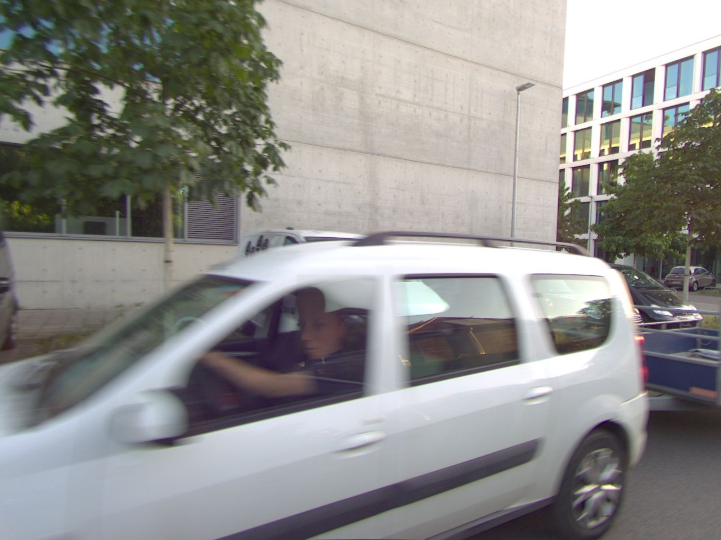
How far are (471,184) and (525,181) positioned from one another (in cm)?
259

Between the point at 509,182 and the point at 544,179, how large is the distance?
5.84 feet

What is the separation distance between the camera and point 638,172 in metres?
12.6

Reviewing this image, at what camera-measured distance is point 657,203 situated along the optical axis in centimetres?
1072

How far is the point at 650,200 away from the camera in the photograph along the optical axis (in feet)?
40.2

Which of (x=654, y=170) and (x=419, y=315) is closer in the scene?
(x=419, y=315)

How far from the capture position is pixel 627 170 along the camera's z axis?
12.8m

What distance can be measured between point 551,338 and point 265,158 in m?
4.80

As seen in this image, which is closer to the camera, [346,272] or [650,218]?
[346,272]

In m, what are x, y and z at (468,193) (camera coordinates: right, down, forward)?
(3.68, -2.51, 15.09)

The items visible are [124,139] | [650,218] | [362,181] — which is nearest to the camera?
[124,139]

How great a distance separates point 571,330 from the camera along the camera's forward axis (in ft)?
8.14

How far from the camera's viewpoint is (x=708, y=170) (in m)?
10.6

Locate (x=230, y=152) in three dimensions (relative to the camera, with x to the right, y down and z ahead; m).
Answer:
(-1.63, -1.42, 5.61)

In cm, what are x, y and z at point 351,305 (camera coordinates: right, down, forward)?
(-4, 14, 183)

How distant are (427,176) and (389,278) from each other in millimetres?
12752

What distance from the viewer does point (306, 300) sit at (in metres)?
2.04

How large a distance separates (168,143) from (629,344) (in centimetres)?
452

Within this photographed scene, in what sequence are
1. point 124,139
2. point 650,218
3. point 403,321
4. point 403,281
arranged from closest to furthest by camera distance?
point 403,281 → point 403,321 → point 124,139 → point 650,218

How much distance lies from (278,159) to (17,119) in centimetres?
313

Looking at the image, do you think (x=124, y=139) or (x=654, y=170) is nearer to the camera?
(x=124, y=139)

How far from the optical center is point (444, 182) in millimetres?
14575

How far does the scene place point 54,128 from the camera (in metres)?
4.60
